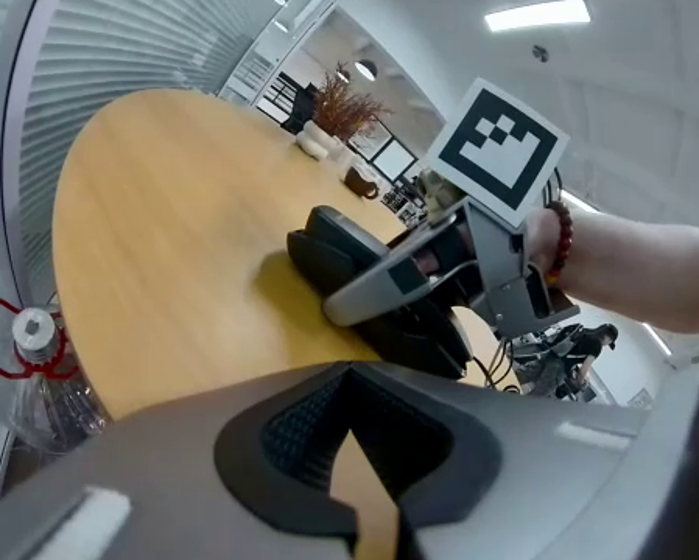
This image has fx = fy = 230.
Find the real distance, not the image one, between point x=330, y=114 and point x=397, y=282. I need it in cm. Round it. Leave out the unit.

59

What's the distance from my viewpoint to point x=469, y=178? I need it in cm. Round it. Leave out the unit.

11

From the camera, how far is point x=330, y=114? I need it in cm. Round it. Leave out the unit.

53

